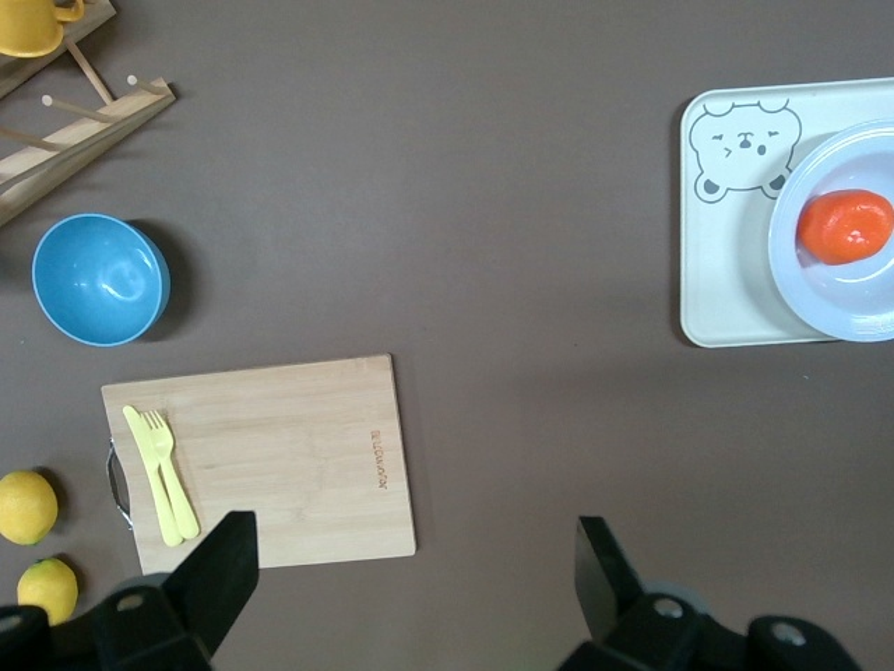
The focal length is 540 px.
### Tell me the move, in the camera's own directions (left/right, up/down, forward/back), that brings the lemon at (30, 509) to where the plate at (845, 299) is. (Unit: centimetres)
90.2 cm to the right, 23.3 cm up and 1.2 cm back

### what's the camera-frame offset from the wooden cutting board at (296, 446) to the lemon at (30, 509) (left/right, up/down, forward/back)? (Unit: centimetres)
29.6 cm to the left, 6.9 cm down and 1.2 cm back

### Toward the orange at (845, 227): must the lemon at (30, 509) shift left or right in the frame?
right

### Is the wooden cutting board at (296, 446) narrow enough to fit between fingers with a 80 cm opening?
yes

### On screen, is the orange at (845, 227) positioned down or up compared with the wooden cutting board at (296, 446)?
up

